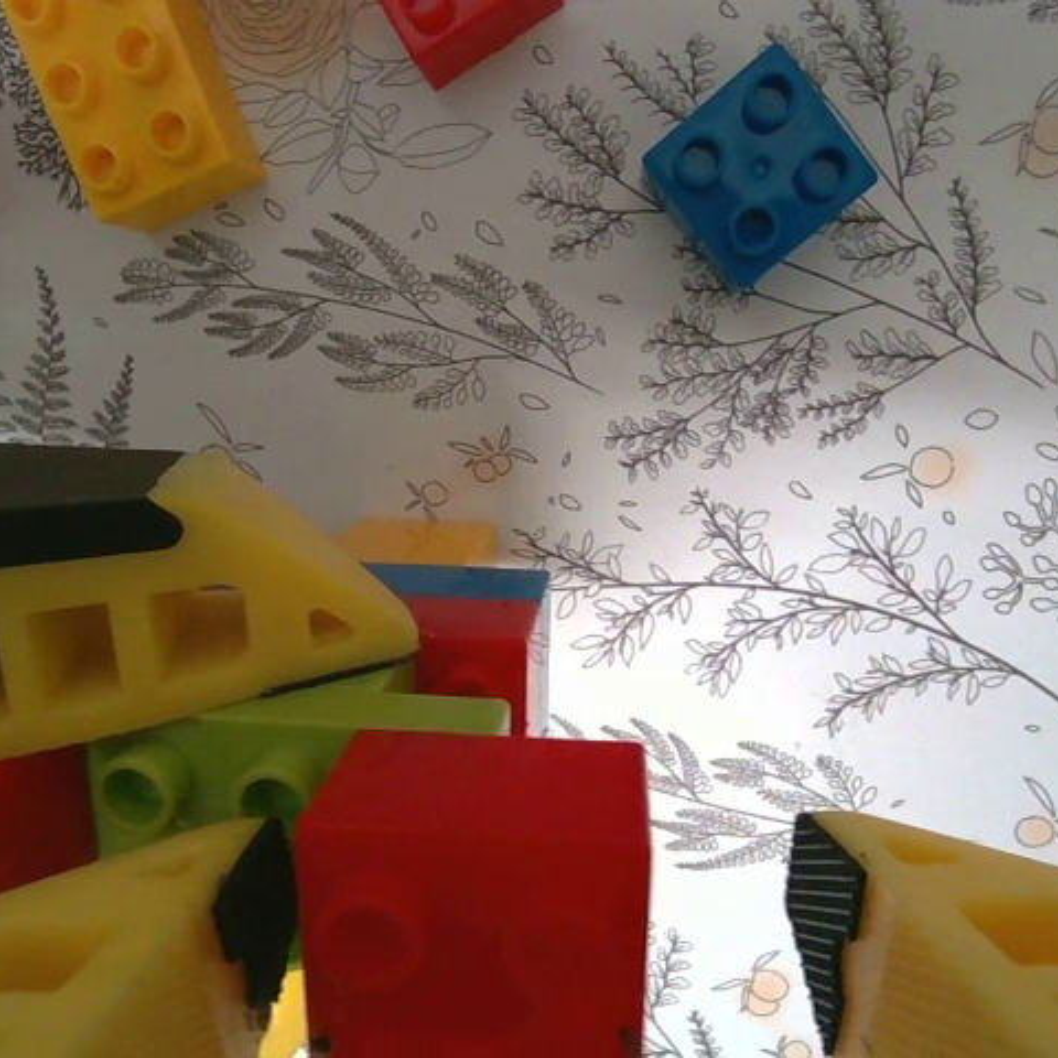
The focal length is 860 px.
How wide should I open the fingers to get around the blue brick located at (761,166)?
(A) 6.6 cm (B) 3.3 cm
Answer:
B
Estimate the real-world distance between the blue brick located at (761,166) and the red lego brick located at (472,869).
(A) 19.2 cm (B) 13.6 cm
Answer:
B
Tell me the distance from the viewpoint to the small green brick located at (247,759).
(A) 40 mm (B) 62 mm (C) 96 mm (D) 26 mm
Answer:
C
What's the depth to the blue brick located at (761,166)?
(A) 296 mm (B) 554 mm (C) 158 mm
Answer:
C
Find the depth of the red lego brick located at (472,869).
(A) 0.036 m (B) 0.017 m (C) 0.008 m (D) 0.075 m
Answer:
D
